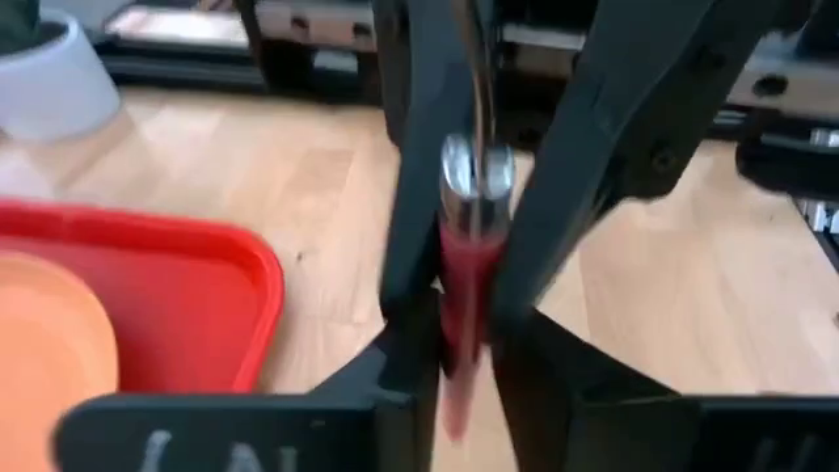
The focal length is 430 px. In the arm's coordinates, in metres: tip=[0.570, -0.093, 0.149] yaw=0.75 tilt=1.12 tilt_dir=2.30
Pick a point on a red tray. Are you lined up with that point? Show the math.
Red tray: pixel (181, 275)
Going straight down, the gripper lands at: (462, 314)
Gap right in the image ≈ -0.168 m
Gap up in the image ≈ 0.117 m
Image right, in the arm's axes = (cos(yaw), sin(yaw)) = (cos(0.75), sin(0.75)) = (0.732, 0.682)
Image up, in the arm's axes = (-sin(yaw), cos(yaw)) = (-0.682, 0.732)
Move = gap right * image right + gap up * image up = -0.168 * (0.732, 0.682) + 0.117 * (-0.682, 0.732) = (-0.203, -0.029) m
Target = tip + move = (0.570, -0.093) + (-0.203, -0.029) = (0.367, -0.122) m
Distance to move = sqrt((-0.203)^2 + (-0.029)^2) = 0.205 m
Lined up (within 0.02 m)? 0.205 >= 0.02, so no
